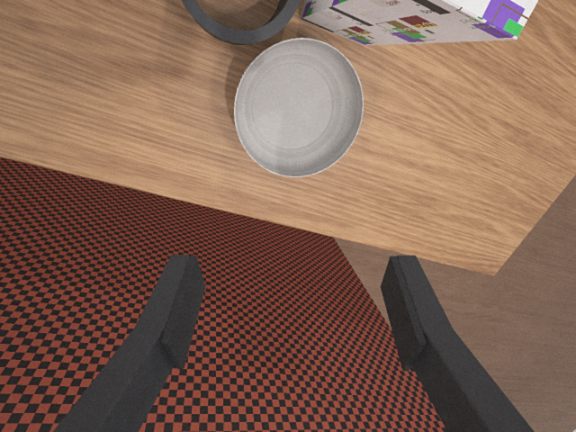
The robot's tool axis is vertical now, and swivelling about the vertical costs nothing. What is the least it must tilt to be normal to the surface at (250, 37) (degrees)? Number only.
0

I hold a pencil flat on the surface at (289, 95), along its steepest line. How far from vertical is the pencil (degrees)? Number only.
90

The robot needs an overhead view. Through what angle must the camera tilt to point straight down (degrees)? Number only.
31

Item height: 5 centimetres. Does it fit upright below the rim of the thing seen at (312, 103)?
No.

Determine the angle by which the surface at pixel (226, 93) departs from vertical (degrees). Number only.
90

